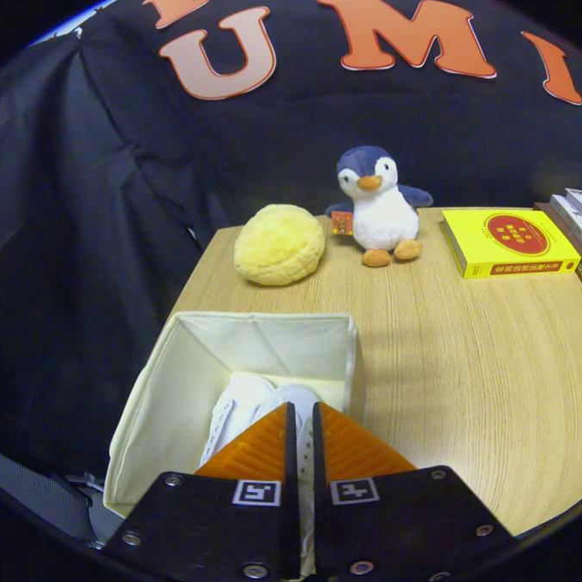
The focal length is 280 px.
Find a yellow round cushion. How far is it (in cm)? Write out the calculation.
Pixel: (279, 243)
Edges: (234, 245), (326, 245)
Apparent size = 326 - 234 = 92 px
Real size ~ 15.4 cm
Depth = focal length * real size / apparent size = 280 * 15.4 / 92 = 46.9 cm
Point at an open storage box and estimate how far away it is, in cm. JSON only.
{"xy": [187, 376], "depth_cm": 27.9}
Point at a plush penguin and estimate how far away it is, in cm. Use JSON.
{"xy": [377, 207], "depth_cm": 43.2}
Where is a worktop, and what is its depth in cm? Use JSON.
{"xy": [495, 385], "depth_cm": 28.2}
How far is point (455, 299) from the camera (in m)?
0.393
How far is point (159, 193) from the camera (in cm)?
78.5
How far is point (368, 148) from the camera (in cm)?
39.4
